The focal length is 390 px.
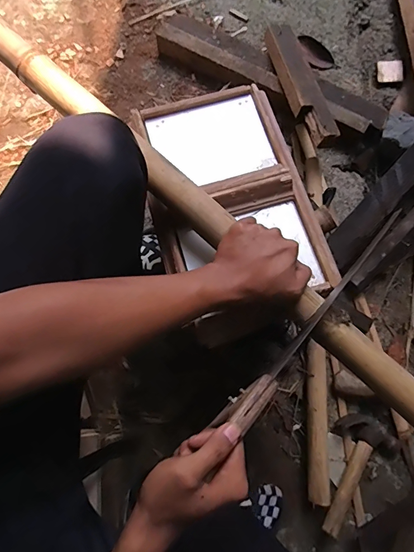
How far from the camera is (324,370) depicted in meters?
0.758

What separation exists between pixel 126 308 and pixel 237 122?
409 mm

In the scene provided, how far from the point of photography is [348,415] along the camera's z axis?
76.9 centimetres

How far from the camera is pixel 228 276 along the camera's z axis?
0.447 m

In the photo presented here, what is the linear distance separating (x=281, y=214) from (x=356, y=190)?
1.321 ft

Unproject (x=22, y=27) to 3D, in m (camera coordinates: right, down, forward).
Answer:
(-0.471, -0.635, 0.985)

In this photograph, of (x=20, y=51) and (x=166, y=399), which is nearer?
(x=20, y=51)

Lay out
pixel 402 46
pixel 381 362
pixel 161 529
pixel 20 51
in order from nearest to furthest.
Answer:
1. pixel 161 529
2. pixel 381 362
3. pixel 20 51
4. pixel 402 46

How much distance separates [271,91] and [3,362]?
81.6 cm

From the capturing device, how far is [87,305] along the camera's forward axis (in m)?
0.334

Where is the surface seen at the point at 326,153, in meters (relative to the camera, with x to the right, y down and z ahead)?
(0.276, -0.283, 0.900)

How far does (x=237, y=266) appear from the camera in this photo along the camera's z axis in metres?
0.460

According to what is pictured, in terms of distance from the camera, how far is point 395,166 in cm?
76.4

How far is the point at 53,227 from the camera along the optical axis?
1.260 ft

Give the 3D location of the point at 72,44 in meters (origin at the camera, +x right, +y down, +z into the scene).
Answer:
(-0.337, -0.582, 0.971)

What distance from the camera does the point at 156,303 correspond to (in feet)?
1.230

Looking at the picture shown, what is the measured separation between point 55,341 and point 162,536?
0.612 ft

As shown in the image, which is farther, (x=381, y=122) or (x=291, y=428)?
(x=381, y=122)

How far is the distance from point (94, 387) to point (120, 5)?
944 millimetres

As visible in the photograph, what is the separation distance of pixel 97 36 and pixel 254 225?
32.32 inches

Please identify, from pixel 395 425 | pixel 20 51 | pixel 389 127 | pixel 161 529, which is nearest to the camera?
pixel 161 529

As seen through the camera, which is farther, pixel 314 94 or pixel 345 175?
pixel 345 175

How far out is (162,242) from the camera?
56.3 cm
